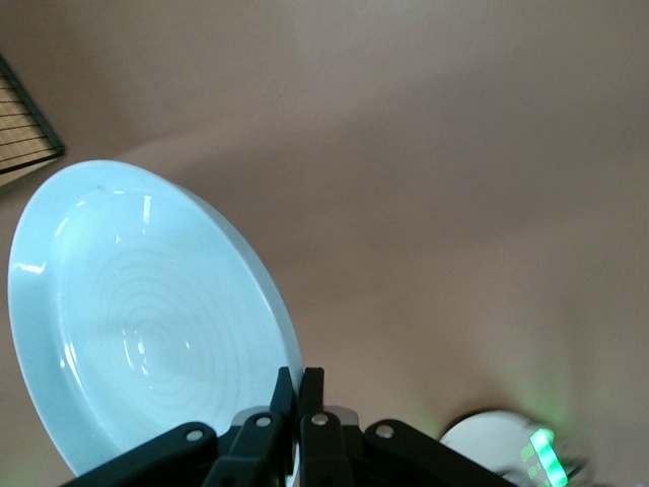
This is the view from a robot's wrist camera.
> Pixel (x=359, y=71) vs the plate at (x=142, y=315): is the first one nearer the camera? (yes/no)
No.
